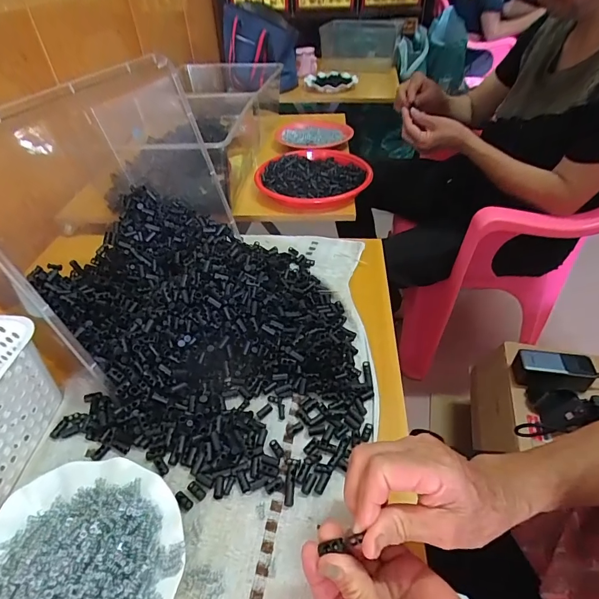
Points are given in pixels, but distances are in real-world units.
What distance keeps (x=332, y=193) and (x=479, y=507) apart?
60.8 cm

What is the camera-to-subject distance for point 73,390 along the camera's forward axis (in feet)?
1.51

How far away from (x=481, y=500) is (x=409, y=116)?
2.211 feet

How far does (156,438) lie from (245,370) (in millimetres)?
119

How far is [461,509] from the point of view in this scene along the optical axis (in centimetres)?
26.4

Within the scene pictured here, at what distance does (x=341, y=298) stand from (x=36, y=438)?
395 millimetres

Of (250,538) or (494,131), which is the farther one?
(494,131)

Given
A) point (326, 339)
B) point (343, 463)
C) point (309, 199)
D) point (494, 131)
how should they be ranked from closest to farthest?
point (343, 463), point (326, 339), point (309, 199), point (494, 131)

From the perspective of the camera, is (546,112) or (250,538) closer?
(250,538)

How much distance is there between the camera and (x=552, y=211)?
2.505ft

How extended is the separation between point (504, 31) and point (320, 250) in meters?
2.14

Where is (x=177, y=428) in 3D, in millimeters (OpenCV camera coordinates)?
(-129, 137, 416)

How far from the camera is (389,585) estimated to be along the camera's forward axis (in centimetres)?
28.6

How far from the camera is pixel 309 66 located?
148.4 centimetres

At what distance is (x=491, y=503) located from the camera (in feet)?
0.89

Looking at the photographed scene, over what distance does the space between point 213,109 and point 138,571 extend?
3.595 feet

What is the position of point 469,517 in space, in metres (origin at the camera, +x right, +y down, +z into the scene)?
(0.114, 0.147, 0.264)

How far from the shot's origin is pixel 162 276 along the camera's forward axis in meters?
0.56

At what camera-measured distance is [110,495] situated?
13.96 inches

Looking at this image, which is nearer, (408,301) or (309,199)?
(309,199)

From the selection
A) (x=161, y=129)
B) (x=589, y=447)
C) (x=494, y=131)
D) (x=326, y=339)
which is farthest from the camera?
(x=161, y=129)

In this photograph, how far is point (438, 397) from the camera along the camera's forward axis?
3.284ft

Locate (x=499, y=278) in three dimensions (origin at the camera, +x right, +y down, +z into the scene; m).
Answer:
(0.448, -0.047, 0.877)
